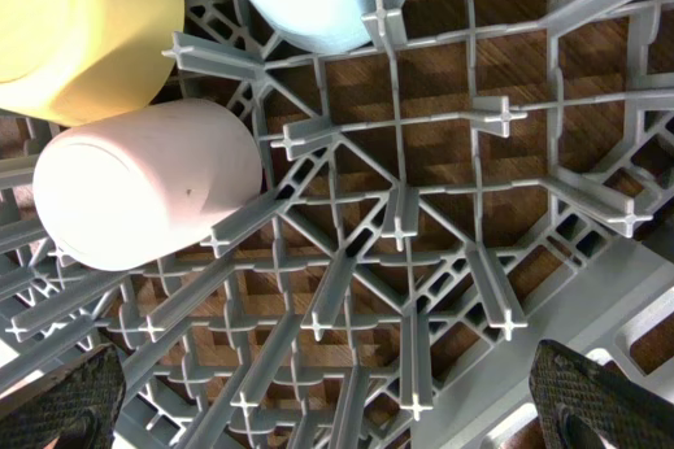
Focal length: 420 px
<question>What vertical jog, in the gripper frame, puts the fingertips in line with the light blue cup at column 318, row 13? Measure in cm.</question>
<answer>up by 7.1 centimetres</answer>
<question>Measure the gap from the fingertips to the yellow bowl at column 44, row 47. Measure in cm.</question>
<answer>about 16.1 centimetres</answer>
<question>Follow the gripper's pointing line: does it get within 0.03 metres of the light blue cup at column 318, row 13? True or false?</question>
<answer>false</answer>
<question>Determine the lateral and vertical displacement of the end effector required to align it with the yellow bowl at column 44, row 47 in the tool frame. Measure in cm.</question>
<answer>left by 10.9 centimetres, up by 6.0 centimetres</answer>
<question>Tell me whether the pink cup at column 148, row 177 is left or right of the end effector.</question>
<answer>left</answer>
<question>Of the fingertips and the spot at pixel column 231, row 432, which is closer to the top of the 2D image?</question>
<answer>the fingertips</answer>
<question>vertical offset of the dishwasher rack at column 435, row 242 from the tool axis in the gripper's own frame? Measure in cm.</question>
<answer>down by 4.7 centimetres</answer>
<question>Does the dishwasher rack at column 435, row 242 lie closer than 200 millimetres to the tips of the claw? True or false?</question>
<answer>true</answer>
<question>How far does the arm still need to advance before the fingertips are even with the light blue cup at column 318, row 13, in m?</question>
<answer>about 0.102 metres</answer>
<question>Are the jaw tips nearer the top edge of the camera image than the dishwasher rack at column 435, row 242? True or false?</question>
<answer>false</answer>
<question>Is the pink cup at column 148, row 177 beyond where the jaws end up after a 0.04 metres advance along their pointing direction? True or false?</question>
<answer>true</answer>
